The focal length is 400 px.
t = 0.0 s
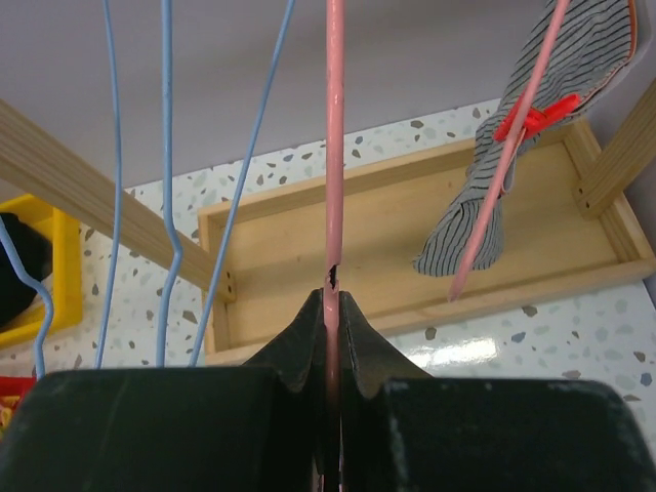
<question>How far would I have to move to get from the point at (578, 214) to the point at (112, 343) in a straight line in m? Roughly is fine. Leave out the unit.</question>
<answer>0.71</answer>
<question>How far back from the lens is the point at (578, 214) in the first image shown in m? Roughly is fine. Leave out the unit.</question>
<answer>0.55</answer>
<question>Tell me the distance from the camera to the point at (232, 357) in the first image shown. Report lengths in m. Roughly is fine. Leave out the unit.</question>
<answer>0.52</answer>
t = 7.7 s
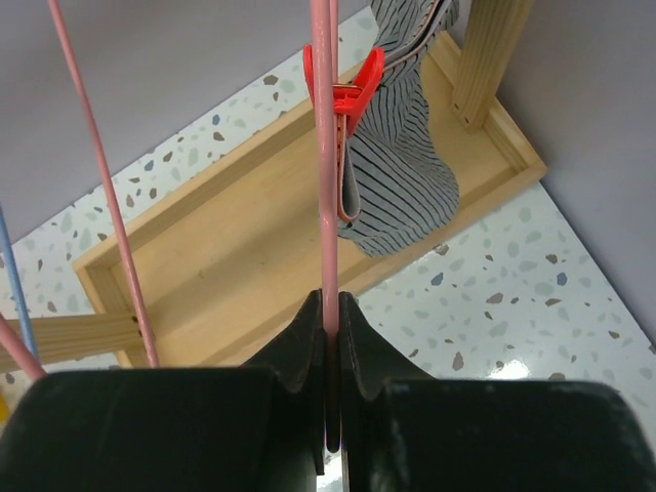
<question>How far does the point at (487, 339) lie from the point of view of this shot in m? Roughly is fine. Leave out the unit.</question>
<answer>0.49</answer>
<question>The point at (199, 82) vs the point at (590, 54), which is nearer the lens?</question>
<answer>point at (590, 54)</answer>
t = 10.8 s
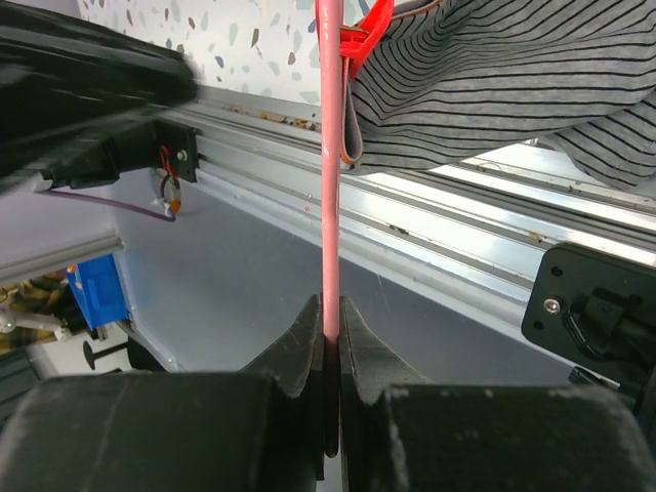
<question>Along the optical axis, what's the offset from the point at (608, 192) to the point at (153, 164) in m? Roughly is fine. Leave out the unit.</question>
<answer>0.32</answer>
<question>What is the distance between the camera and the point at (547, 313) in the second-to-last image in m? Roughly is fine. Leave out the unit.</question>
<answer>0.48</answer>
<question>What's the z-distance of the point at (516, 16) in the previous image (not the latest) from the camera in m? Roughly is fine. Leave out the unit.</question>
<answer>0.30</answer>
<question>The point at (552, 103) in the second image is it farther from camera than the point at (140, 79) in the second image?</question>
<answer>Nope</answer>
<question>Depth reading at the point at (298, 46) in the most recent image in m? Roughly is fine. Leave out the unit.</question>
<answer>0.33</answer>
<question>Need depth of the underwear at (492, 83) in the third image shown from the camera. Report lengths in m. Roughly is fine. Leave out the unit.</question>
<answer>0.19</answer>
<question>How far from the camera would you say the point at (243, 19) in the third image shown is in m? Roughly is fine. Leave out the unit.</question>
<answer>0.36</answer>
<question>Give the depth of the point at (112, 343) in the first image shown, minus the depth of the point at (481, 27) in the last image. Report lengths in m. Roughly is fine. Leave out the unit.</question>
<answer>0.40</answer>
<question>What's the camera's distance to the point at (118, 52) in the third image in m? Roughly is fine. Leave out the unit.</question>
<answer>0.09</answer>
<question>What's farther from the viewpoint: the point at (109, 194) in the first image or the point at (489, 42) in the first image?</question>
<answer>point at (489, 42) in the first image</answer>
